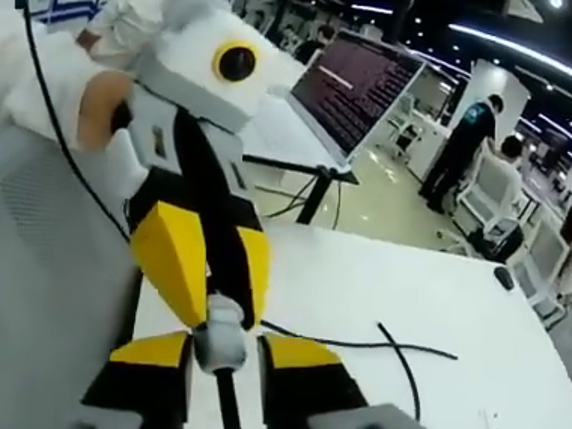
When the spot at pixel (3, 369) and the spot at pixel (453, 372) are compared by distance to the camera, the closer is the spot at pixel (3, 369).
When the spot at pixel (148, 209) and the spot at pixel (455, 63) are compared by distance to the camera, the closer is the spot at pixel (148, 209).
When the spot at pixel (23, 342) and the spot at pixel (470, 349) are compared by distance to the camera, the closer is the spot at pixel (23, 342).
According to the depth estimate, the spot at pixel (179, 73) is 16.0 centimeters from the camera.
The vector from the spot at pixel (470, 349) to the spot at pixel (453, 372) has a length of 10.4 centimeters.
